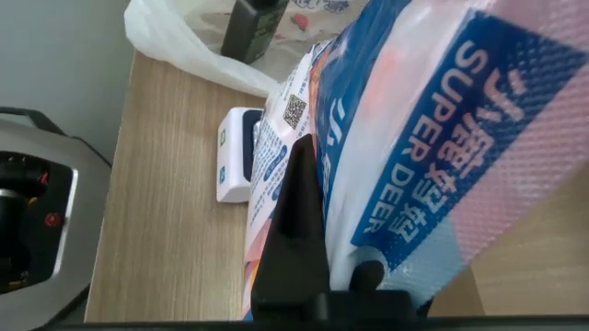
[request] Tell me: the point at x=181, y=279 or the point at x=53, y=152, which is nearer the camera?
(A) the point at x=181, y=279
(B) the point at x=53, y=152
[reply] A
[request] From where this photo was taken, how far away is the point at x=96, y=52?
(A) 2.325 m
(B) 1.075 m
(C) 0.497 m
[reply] B
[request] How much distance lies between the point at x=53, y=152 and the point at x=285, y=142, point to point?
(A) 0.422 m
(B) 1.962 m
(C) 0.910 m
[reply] C
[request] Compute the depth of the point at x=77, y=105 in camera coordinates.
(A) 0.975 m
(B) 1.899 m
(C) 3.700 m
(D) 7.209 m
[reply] A
